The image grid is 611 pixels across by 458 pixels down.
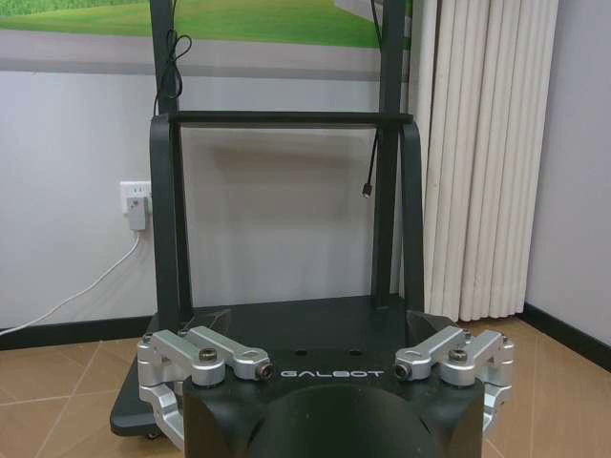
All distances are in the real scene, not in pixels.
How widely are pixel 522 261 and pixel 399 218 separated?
1.268 feet

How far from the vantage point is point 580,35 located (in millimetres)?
893

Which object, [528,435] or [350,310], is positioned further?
[350,310]

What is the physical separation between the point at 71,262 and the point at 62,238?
0.07 m

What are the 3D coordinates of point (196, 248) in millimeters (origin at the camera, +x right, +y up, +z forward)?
(-283, -46, 1015)

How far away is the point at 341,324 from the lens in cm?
92.7

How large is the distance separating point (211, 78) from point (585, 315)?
1125 mm

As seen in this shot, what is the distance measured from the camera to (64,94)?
86.1cm

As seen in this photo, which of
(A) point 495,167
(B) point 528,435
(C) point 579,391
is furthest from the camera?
(A) point 495,167

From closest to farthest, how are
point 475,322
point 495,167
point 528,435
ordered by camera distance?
point 528,435 → point 495,167 → point 475,322

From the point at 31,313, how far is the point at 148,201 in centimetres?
43.5

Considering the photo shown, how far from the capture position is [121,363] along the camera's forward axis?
916 mm

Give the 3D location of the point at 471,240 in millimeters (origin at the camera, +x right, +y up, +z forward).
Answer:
(470, -26, 1015)

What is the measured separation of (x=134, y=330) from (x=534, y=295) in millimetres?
1157

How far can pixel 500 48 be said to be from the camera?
2.967 ft

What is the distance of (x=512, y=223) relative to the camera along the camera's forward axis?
1.03 metres

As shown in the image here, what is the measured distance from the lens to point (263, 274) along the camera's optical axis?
1072 millimetres

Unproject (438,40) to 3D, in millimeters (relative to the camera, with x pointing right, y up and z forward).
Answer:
(336, 463, 889)

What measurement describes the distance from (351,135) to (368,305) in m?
0.48

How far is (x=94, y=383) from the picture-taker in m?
0.84

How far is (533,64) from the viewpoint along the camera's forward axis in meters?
0.93

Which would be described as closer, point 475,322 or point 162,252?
point 162,252

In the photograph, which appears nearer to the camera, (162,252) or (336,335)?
(162,252)
